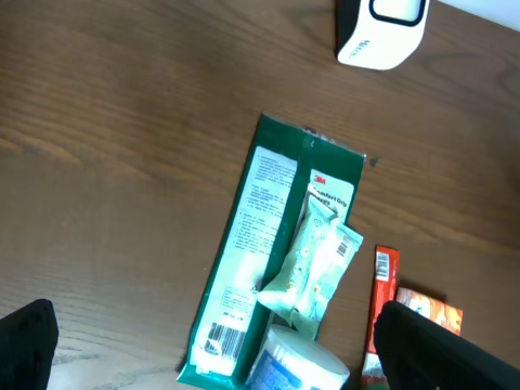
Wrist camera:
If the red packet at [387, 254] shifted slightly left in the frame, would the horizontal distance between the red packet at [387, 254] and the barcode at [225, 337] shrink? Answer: yes
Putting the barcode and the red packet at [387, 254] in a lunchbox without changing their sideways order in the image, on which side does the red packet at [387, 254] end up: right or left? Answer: right
